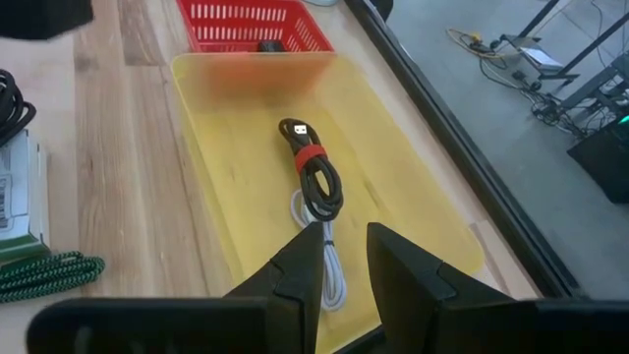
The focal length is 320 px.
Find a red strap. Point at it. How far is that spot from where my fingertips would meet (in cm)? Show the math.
Where the fingertips would meet: at (347, 233), depth ~ 10.9 cm
Red strap: at (311, 150), depth ~ 29.1 cm
Forward = object depth - fingertip depth = 29.1 - 10.9 = 18.2 cm
Right of the fingertips ~ -1.5 cm
Down from the fingertips ~ -4.4 cm
Straight-line distance = sqrt(forward**2 + right**2 + down**2) = sqrt(18.2**2 + (-1.5)**2 + (-4.4)**2) = 18.8 cm
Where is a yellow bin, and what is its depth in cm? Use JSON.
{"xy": [243, 89], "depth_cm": 33.2}
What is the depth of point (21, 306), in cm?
19.7
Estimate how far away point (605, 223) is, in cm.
195.5
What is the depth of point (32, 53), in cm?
30.2
